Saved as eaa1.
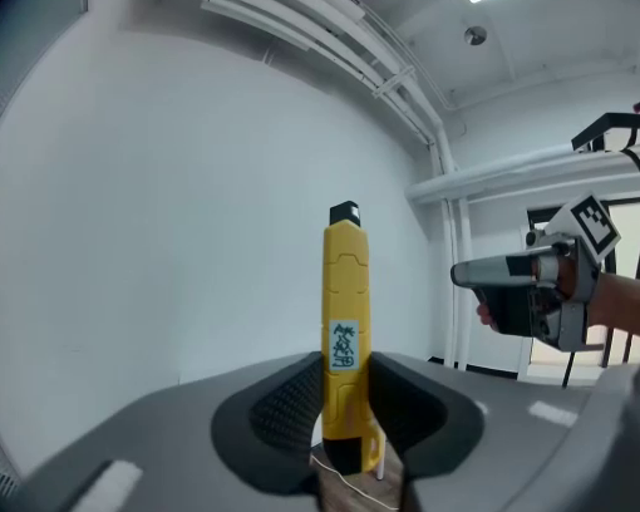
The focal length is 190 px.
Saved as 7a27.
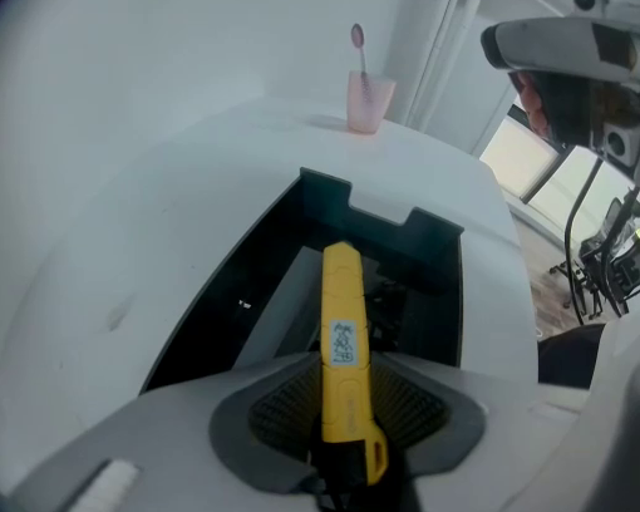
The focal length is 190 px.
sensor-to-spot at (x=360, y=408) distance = 8 cm.
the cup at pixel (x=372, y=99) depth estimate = 25 cm.
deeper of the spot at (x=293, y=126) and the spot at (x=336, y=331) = The spot at (x=293, y=126).
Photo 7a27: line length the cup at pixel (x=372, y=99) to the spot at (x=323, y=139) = 11 cm.
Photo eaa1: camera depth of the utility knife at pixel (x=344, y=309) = 10 cm.
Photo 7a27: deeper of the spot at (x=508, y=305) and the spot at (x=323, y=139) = The spot at (x=323, y=139).
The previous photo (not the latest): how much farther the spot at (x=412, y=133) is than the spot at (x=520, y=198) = 72 cm.
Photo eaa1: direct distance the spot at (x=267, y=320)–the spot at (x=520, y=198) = 205 cm.
